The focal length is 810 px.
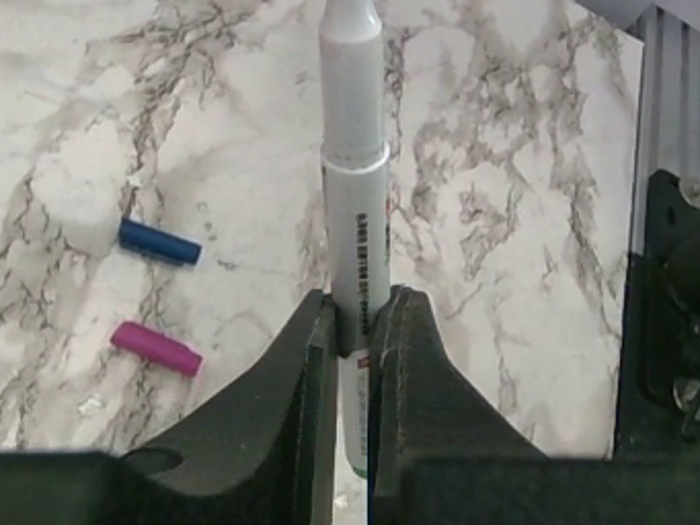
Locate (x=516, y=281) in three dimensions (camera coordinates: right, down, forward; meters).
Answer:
(0.104, 0.012, 0.501)

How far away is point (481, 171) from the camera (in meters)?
0.537

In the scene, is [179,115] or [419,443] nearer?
[419,443]

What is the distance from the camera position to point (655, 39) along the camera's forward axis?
2.302 ft

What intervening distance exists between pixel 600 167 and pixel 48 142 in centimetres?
38.2

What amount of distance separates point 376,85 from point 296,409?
0.040m

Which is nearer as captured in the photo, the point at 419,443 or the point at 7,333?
the point at 419,443

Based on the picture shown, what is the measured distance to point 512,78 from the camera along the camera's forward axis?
59.6 cm

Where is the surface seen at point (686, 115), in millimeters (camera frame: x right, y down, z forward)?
(288, -125, 664)

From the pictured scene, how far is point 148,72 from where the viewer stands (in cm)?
46.4

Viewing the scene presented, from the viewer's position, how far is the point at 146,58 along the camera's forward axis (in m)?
0.468

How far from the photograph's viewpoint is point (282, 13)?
1.737ft

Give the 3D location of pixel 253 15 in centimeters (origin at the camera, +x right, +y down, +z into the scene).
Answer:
(-6.2, -16.1, 51.9)

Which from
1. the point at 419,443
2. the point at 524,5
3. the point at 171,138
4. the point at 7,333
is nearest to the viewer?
the point at 419,443

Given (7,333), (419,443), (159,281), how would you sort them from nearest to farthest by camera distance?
(419,443) < (7,333) < (159,281)

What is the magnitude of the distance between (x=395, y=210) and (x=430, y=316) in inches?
14.30

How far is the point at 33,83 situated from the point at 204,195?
0.107m

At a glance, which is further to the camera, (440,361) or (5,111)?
(5,111)

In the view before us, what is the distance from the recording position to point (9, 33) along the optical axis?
0.438m

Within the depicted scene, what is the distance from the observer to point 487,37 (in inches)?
23.91

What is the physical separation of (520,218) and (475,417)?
456mm

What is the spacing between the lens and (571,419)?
1.537ft

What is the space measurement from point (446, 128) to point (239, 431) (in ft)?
1.558
